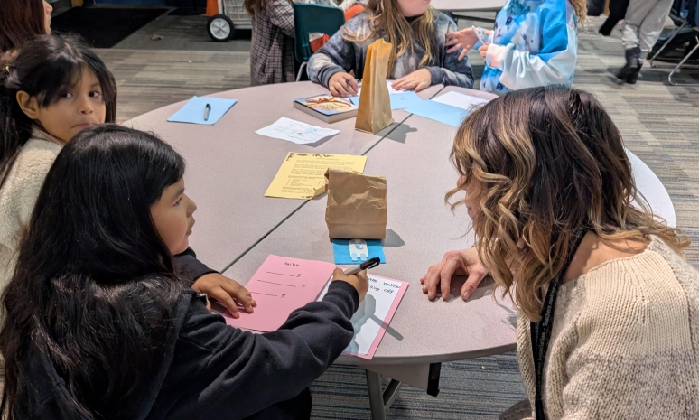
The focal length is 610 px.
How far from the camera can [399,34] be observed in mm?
2605

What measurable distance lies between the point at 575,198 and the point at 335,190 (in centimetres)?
60

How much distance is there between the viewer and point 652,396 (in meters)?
0.84

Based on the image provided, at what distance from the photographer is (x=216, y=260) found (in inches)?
54.6

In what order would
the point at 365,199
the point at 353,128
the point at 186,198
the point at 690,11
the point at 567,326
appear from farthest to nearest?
the point at 690,11
the point at 353,128
the point at 365,199
the point at 186,198
the point at 567,326

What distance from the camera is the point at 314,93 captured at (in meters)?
2.46

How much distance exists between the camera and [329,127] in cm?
214

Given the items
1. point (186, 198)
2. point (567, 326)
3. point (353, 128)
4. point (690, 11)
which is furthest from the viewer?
point (690, 11)

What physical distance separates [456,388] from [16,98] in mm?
1578

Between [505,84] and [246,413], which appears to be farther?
[505,84]

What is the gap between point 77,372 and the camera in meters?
0.90

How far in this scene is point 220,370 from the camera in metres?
0.99

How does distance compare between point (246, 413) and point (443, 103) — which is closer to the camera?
point (246, 413)

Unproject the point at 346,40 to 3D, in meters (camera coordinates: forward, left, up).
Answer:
(2.68, 0.02, 0.74)

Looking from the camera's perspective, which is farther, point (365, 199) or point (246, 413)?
point (365, 199)

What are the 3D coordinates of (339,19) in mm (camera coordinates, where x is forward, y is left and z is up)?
(3101, 54, 963)

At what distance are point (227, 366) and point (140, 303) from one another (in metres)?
0.17

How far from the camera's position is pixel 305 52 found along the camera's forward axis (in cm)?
329

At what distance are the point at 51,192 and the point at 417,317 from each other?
0.71 metres

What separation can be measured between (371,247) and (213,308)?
1.32 ft

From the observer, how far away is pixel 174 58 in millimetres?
5302

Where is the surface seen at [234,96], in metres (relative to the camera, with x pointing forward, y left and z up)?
(2.43, 0.46, 0.45)

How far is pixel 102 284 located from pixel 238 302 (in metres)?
0.35
